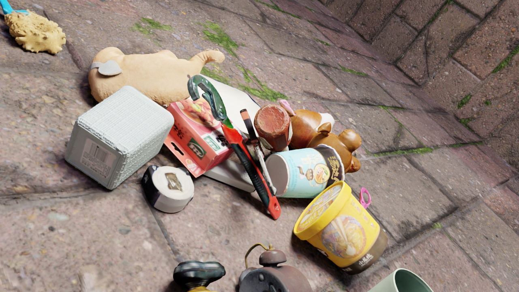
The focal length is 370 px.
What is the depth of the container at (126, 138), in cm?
50.8
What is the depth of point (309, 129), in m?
0.956
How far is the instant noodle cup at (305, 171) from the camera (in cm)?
68.7
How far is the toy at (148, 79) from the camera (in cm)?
63.0
